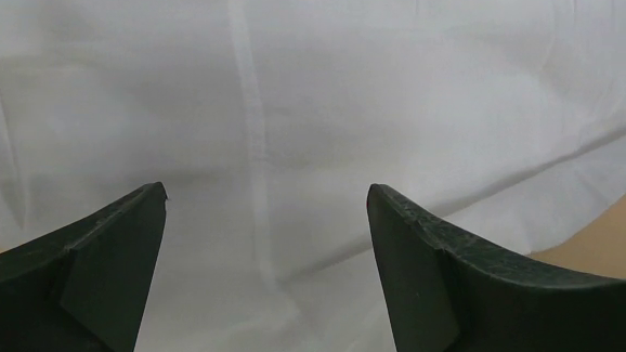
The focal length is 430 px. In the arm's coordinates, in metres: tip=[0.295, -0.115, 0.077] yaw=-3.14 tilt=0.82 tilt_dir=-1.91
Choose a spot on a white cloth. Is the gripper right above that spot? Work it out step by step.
White cloth: at (265, 47)
Going straight down, the gripper lands at: (228, 164)
Error right in the image ≈ 0.018 m
Error up in the image ≈ 0.055 m
Image right, in the arm's axes = (cos(yaw), sin(yaw)) = (cos(-3.14), sin(-3.14)) = (-1.000, -0.002)
Image up, in the arm's axes = (-sin(yaw), cos(yaw)) = (0.002, -1.000)
Move = error right × image right + error up × image up = 0.018 × (-1.000, -0.002) + 0.055 × (0.002, -1.000) = (-0.018, -0.055) m
Goal = tip + move = (0.295, -0.115) + (-0.018, -0.055) = (0.277, -0.170) m
Length of the move = √((-0.018)² + (-0.055)²) = 0.058 m
Lined up (within 0.02 m)? 0.058 ≥ 0.02, so no
